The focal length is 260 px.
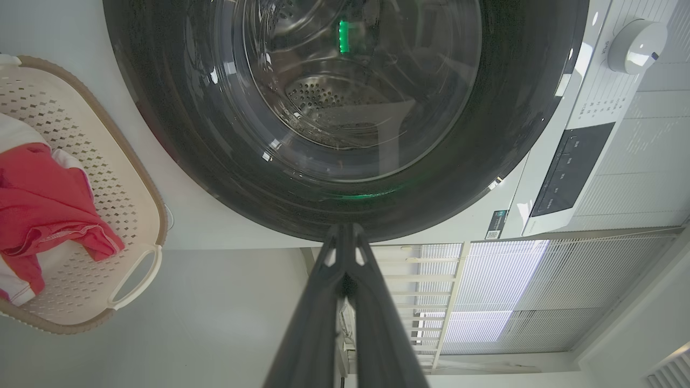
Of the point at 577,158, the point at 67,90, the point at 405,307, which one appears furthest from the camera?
the point at 405,307

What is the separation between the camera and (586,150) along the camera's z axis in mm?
445

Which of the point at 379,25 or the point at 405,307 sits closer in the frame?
the point at 379,25

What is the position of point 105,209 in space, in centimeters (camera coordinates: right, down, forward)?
(-37.8, 0.9, 39.9)

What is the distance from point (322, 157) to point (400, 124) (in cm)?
12.7

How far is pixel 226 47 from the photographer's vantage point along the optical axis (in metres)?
0.31

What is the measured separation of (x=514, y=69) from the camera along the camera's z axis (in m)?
0.27

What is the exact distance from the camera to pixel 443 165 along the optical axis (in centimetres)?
36.8

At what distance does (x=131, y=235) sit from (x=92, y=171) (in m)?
0.11

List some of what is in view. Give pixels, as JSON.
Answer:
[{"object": "dial", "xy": [636, 45]}]

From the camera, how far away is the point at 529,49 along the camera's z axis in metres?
0.26

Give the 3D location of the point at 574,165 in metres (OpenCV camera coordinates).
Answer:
(0.413, -0.069, 0.456)

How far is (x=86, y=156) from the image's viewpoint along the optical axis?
1.195 ft

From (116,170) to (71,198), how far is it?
0.243 ft

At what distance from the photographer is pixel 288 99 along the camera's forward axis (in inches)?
15.10

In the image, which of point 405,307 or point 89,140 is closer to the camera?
point 89,140

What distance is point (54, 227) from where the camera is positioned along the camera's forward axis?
1.005ft

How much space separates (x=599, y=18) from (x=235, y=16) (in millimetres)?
491
